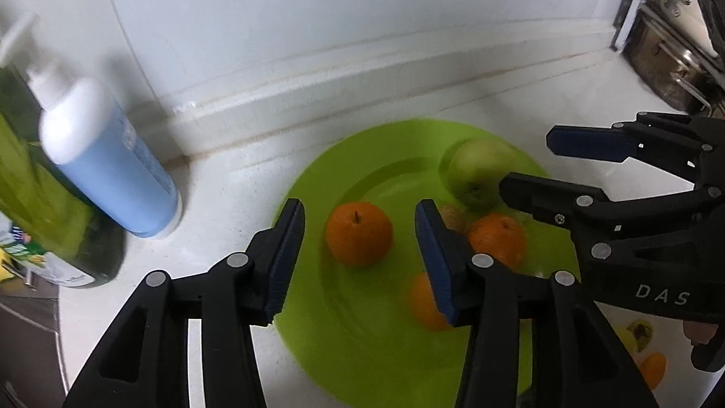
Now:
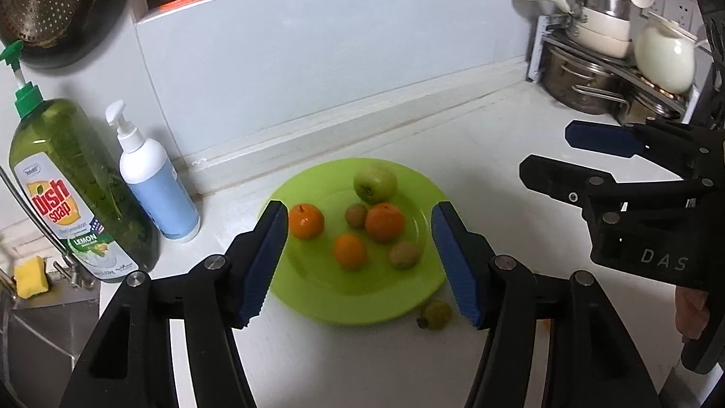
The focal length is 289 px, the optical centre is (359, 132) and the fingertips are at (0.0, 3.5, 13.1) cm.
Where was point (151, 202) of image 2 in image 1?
[94, 187]
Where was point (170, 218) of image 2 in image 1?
[129, 209]
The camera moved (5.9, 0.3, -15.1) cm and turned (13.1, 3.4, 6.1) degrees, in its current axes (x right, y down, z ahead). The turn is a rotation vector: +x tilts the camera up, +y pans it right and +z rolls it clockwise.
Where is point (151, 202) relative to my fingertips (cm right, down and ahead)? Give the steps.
In image 1: (94, 187)
Lens distortion: too large to triangulate
Depth ≈ 24.5 cm
Right of the camera ≈ -22.3 cm
Down from the camera ≈ 7.4 cm
From the fingertips = (right, down, depth) - fingertips = (-22.3, 7.4, 24.5) - (0.0, 3.5, 13.1) = (-22.3, 3.9, 11.4) cm
Would the fingertips close on that exact spot? no
